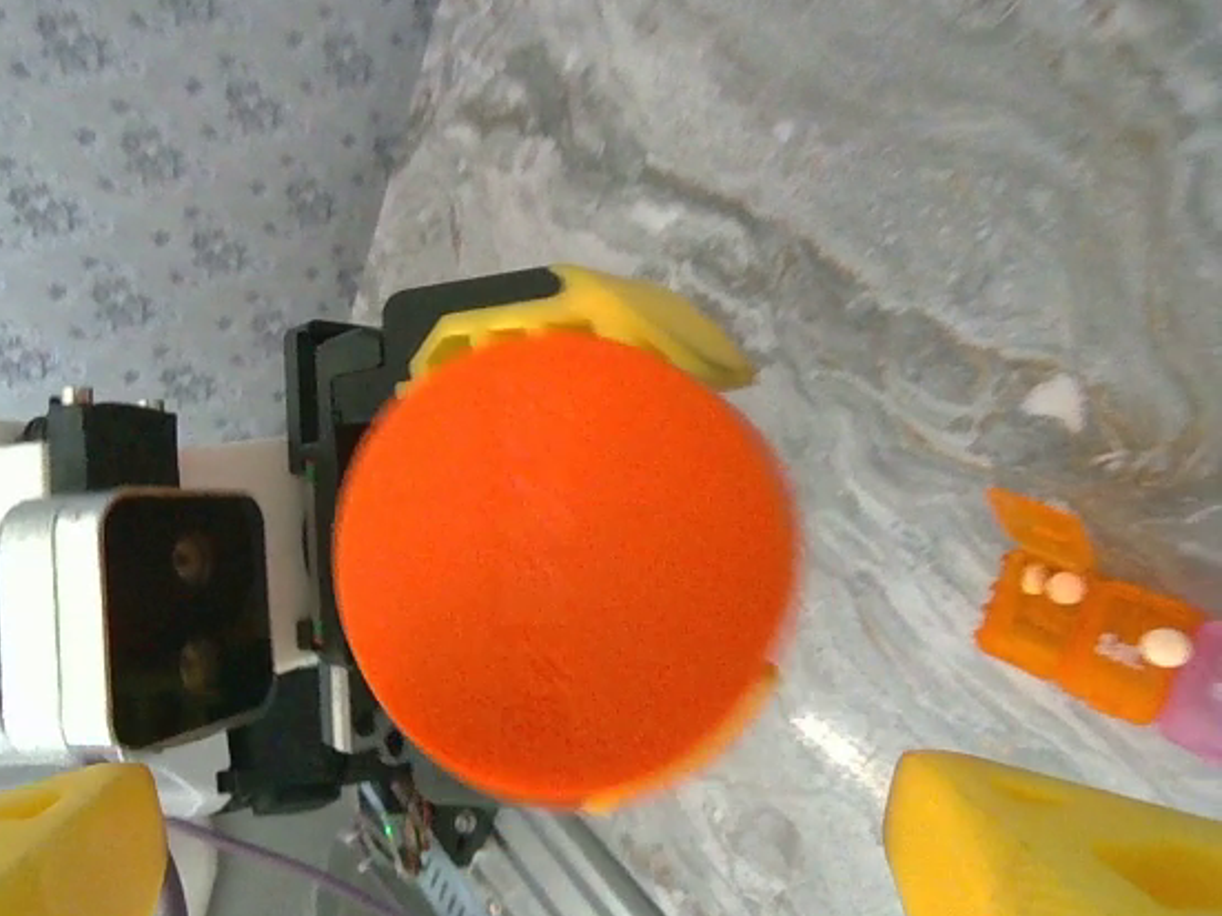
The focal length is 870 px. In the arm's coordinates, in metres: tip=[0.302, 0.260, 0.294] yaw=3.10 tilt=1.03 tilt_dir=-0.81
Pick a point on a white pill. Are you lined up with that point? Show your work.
White pill: pixel (1165, 648)
Spot straight below the gripper: (525, 799)
Gap right in the image ≈ -0.002 m
Gap up in the image ≈ 0.012 m
Image right, in the arm's axes = (cos(yaw), sin(yaw)) = (cos(3.10), sin(3.10)) = (-0.999, 0.042)
Image up, in the arm's axes = (-sin(yaw), cos(yaw)) = (-0.042, -0.999)
Move = gap right × image right + gap up × image up = -0.002 × (-0.999, 0.042) + 0.012 × (-0.042, -0.999) = (0.001, -0.012) m
New position = tip + move = (0.302, 0.260) + (0.001, -0.012) = (0.303, 0.248) m
Length of the move = √(0.001² + (-0.012)²) = 0.012 m
Lined up (within 0.02 m)? 0.012 < 0.02, so yes
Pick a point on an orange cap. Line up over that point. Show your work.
Orange cap: pixel (568, 542)
Spot straight below the gripper: (525, 799)
Gap right in the image ≈ 0.013 m
Gap up in the image ≈ 0.027 m
Image right, in the arm's axes = (cos(yaw), sin(yaw)) = (cos(3.10), sin(3.10)) = (-0.999, 0.042)
Image up, in the arm's axes = (-sin(yaw), cos(yaw)) = (-0.042, -0.999)
Move = gap right × image right + gap up × image up = 0.013 × (-0.999, 0.042) + 0.027 × (-0.042, -0.999) = (-0.014, -0.026) m
New position = tip + move = (0.302, 0.260) + (-0.014, -0.026) = (0.288, 0.234) m
Length of the move = √((-0.014)² + (-0.026)²) = 0.030 m
Lined up before the move (within 0.02 m)? 0.030 ≥ 0.02, so no
